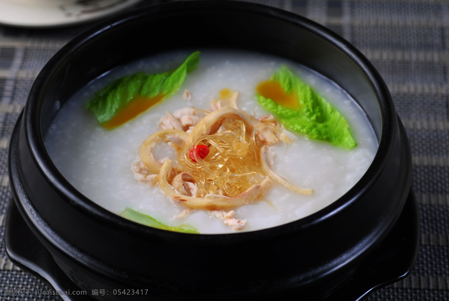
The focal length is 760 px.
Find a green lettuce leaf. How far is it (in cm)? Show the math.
Position in the image: (139, 88)
Edge pixels: (89, 109), (197, 64)
Apparent span = √((197 - 89)² + (109 - 64)²) = 117 px
Actual span ≈ 5.5 cm
Distance from the camera = focal length · actual span / apparent span = 760 · 5.5 / 117 = 35.7 cm
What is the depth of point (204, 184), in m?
0.318
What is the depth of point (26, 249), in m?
0.319
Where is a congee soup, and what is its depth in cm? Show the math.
Position in the image: (211, 141)
Edge pixels: (45, 141), (377, 143)
Apparent span = √((377 - 45)² + (143 - 141)²) = 332 px
Actual span ≈ 14.6 cm
Distance from the camera = focal length · actual span / apparent span = 760 · 14.6 / 332 = 33.4 cm
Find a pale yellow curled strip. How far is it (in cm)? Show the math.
Position in the image: (211, 199)
Edge pixels: (161, 188), (262, 195)
Apparent span = √((262 - 161)² + (195 - 188)²) = 101 px
Actual span ≈ 4.1 cm
Distance from the camera = focal length · actual span / apparent span = 760 · 4.1 / 101 = 30.9 cm
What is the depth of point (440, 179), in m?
0.387
